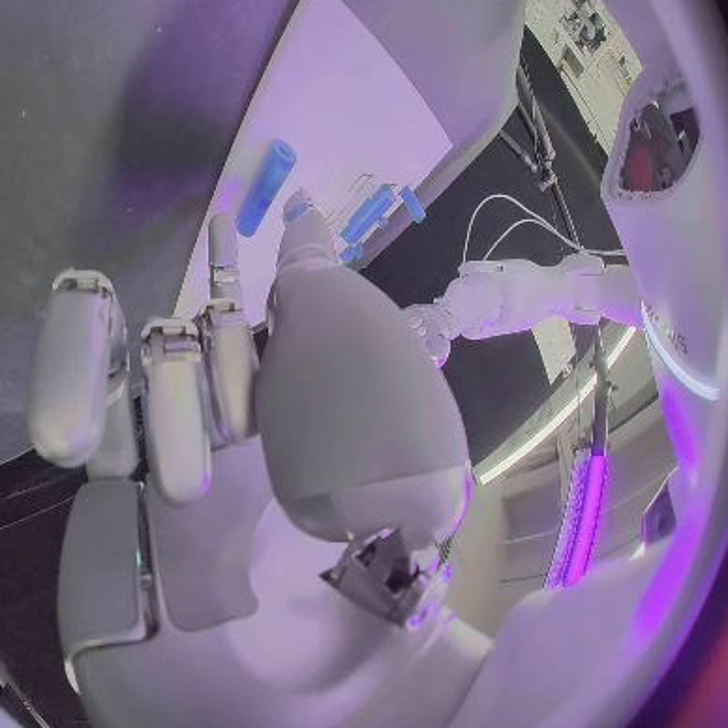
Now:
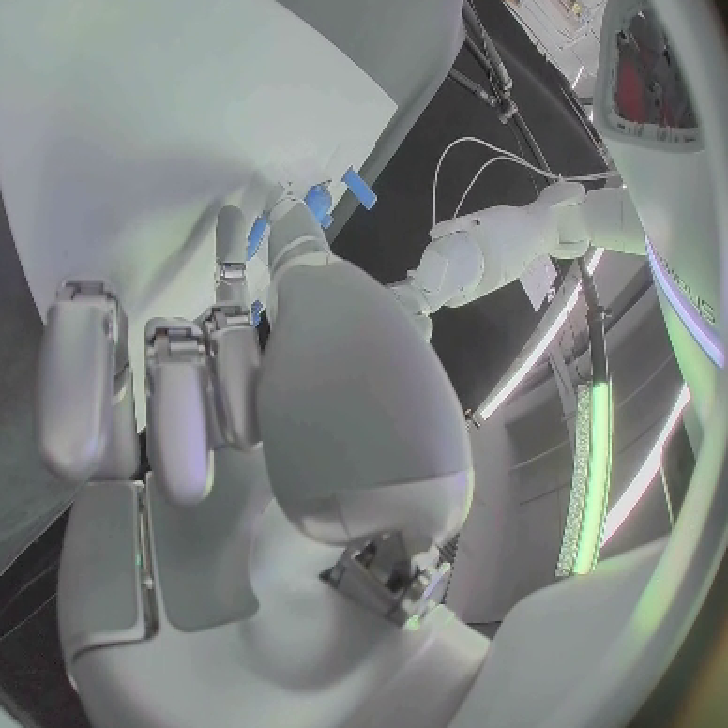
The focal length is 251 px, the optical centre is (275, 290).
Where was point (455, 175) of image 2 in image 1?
[489, 226]
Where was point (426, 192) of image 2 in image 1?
[464, 237]
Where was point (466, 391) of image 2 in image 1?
[472, 440]
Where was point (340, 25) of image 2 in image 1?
[423, 82]
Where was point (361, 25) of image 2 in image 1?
[434, 84]
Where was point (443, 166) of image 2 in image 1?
[479, 214]
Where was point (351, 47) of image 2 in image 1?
[426, 97]
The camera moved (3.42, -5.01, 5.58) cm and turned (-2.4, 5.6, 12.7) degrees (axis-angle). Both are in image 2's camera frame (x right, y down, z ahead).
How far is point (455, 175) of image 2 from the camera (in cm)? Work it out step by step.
Match in image 1: (489, 226)
Lens distortion: too large to triangulate
Depth by eye ≈ 61.9 cm
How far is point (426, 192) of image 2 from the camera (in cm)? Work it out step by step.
Match in image 1: (464, 237)
Lens distortion: too large to triangulate
Depth by eye ≈ 68.2 cm
